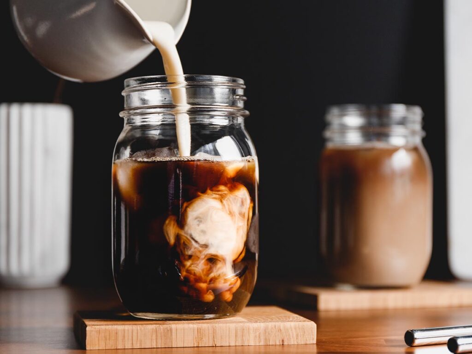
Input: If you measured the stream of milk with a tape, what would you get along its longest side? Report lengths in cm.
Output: 7.9
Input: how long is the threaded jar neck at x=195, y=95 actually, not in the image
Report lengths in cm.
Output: 6.9
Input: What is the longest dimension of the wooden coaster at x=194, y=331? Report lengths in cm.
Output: 12.8
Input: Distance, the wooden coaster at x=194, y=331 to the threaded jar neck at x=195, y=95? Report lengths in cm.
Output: 13.4
